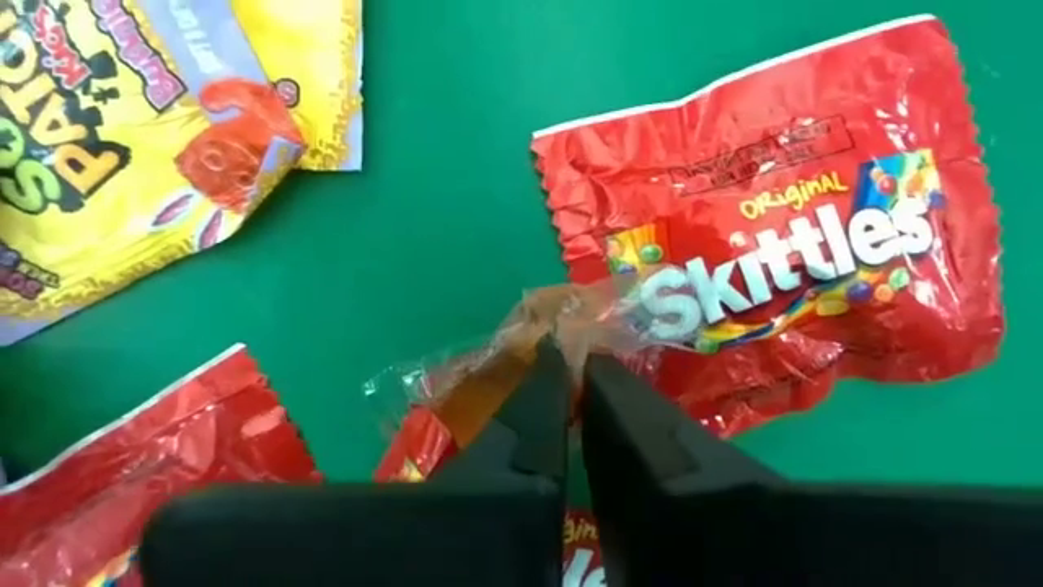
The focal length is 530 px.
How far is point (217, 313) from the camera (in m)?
0.108
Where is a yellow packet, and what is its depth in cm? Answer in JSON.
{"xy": [150, 137], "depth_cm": 9.5}
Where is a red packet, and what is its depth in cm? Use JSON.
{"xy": [784, 193], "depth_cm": 10.3}
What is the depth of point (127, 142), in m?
0.095
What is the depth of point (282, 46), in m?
0.100
